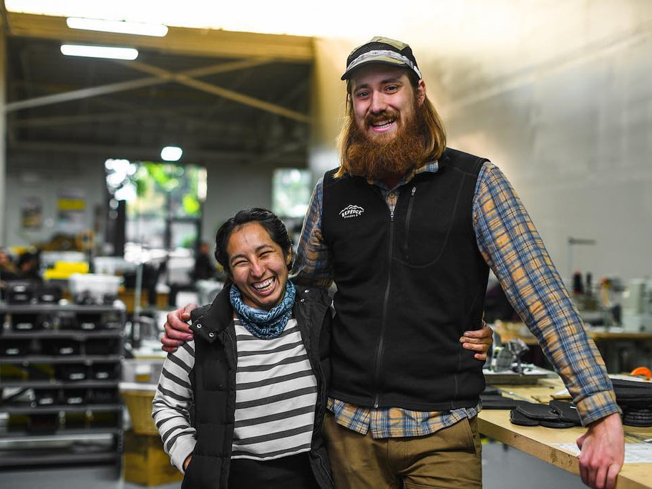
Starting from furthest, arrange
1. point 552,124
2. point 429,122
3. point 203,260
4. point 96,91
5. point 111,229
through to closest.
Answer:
1. point 111,229
2. point 203,260
3. point 96,91
4. point 552,124
5. point 429,122

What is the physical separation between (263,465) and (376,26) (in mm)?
8117

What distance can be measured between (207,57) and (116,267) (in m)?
5.00

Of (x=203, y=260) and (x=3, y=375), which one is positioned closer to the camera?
(x=3, y=375)

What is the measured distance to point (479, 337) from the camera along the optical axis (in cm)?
163

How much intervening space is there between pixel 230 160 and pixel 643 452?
18597mm

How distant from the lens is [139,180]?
19.4 metres

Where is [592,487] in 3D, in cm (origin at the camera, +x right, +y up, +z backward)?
(52, -48, -142)

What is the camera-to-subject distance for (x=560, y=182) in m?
5.92

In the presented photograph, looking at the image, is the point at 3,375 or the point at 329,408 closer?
the point at 329,408

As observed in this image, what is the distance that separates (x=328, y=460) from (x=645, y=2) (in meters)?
4.35

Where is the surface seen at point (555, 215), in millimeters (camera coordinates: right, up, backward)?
(1917, 239, -6038)

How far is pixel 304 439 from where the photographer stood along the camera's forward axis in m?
1.76

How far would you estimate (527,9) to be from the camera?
6199mm

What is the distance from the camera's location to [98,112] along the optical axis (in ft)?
56.7

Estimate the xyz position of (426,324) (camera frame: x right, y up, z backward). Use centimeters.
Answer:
(22, -18, -159)

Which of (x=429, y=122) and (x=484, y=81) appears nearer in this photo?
(x=429, y=122)

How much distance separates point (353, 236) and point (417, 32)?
6.93 meters

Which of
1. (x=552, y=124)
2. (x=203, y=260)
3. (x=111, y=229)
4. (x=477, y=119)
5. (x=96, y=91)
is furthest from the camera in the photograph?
(x=111, y=229)

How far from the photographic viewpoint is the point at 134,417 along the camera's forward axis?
179 inches

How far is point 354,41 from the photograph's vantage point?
9968mm

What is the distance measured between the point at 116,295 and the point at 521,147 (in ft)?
12.1

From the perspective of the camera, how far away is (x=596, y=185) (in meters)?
5.48
